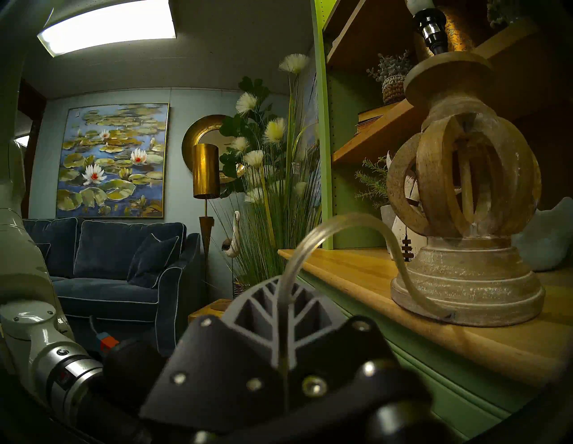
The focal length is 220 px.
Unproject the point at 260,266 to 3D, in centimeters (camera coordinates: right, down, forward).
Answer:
(-13.1, 27.8, 128.8)

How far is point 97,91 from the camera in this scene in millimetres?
1922

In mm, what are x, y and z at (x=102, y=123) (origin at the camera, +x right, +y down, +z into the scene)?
(-1857, -996, 1917)

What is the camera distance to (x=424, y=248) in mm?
187

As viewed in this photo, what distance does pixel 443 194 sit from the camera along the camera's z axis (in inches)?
5.65

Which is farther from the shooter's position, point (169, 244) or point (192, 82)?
point (192, 82)

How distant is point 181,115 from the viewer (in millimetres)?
2166

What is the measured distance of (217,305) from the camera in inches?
55.92

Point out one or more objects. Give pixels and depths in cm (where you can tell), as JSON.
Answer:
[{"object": "cable", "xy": [341, 220]}, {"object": "lamp", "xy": [465, 192], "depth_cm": 17.2}]

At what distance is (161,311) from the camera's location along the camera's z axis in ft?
3.76

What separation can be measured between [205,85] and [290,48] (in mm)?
1005

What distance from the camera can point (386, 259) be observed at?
46.4 centimetres

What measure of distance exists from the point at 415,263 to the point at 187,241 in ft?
6.49

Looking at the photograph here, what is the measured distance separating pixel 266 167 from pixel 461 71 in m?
1.18

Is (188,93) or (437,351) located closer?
(437,351)

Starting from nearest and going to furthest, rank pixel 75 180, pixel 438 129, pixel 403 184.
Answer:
pixel 438 129, pixel 403 184, pixel 75 180

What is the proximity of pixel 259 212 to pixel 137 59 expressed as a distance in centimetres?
194.9

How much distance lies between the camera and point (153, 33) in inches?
55.14
